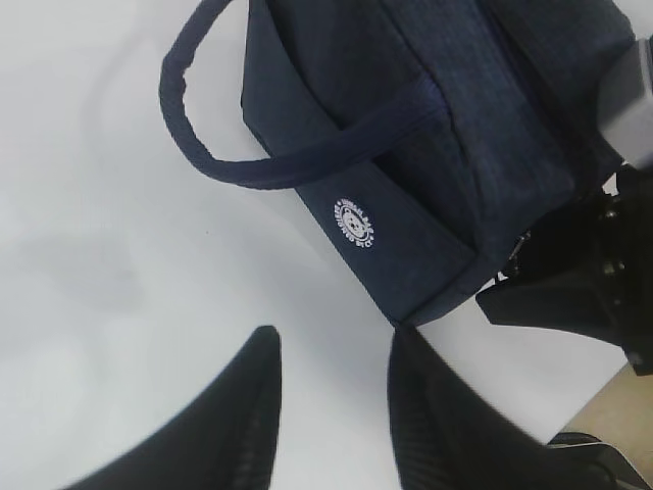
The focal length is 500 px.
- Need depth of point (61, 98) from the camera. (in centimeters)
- approx. 36.3 cm
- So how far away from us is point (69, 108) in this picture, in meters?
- approx. 0.360 m
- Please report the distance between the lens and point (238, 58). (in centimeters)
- approx. 38.5 cm
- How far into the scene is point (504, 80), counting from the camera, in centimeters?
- approx. 16.1 cm
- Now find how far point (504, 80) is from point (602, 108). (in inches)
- approx. 1.3 in
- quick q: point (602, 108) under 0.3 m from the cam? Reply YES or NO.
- YES
